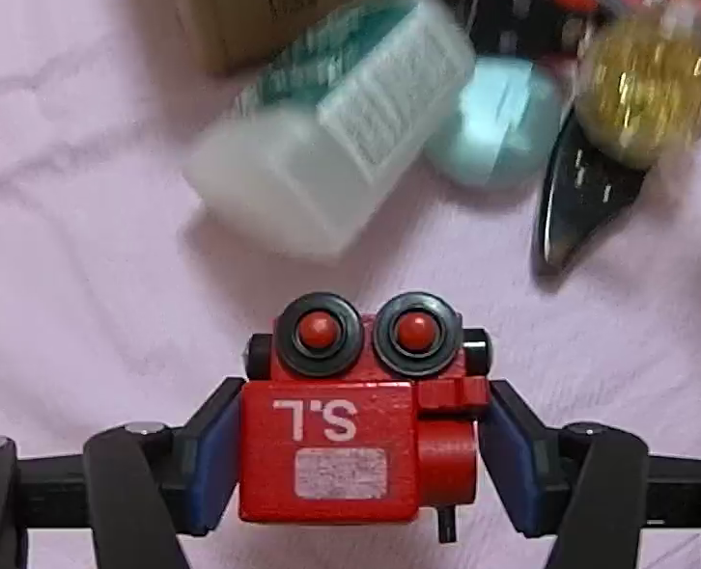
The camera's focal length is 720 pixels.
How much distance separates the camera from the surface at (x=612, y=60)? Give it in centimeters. about 22 cm
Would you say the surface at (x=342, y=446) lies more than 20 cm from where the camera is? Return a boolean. false
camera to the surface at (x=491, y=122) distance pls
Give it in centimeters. about 24 cm
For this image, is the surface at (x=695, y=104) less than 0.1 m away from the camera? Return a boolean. false
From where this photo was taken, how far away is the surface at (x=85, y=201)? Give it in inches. about 10 in
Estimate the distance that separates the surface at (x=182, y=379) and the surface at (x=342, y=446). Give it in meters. about 0.11 m
